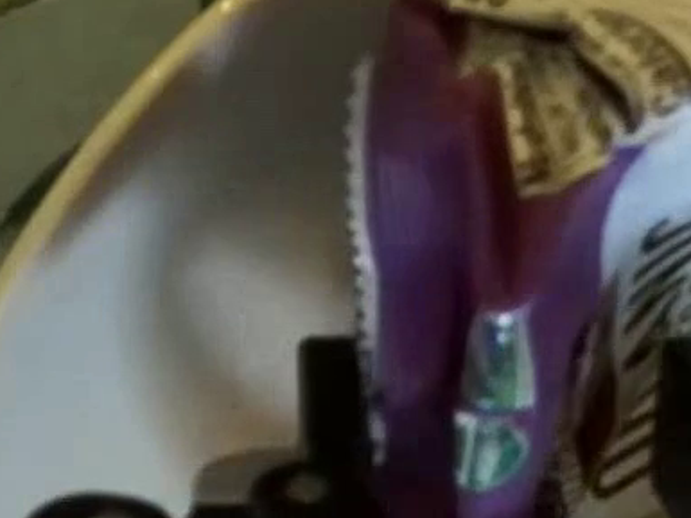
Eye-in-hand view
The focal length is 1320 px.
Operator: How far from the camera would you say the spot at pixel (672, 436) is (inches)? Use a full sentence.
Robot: The z-distance from the camera to the spot at pixel (672, 436) is 6.5 inches.
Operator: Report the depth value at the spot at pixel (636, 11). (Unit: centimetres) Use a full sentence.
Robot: The spot at pixel (636, 11) has a depth from the camera of 13.2 centimetres.
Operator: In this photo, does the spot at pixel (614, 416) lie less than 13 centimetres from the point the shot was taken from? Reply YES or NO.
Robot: NO
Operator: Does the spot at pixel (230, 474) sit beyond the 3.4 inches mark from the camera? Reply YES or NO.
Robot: YES
